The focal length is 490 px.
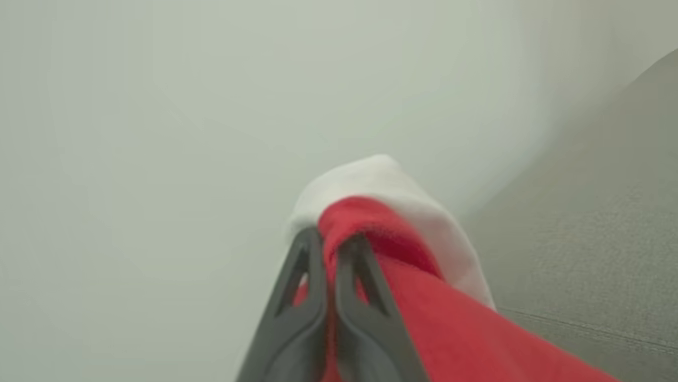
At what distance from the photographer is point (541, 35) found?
1.209 metres

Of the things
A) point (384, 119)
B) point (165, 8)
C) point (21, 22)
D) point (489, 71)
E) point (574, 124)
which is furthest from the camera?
point (574, 124)

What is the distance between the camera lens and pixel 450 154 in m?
1.039

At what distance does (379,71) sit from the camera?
0.930 meters

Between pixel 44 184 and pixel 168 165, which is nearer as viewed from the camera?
pixel 44 184

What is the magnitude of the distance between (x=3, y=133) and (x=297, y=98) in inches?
16.96

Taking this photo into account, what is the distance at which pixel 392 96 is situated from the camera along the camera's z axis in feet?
3.120

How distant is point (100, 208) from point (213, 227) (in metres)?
0.165

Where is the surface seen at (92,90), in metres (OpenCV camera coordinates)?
(-0.337, -0.137, 0.665)

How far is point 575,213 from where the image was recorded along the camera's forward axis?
614 millimetres

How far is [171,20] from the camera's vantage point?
718mm

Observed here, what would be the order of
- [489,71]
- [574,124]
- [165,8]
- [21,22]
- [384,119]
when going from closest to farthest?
[21,22]
[165,8]
[384,119]
[489,71]
[574,124]

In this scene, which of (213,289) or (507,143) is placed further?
(507,143)

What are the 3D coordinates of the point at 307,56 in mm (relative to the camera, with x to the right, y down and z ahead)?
(-54, -231, 848)

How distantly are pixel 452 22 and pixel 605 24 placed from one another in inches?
24.59

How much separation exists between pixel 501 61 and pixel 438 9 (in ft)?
0.707

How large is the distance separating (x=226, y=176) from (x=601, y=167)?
1.845 feet

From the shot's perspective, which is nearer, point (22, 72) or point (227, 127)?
point (22, 72)

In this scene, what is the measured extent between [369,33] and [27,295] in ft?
2.285

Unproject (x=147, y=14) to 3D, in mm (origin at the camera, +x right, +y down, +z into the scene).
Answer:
(-273, -252, 699)

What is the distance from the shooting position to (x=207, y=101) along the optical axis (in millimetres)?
753

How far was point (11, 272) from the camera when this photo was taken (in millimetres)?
614

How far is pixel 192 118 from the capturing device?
2.431ft
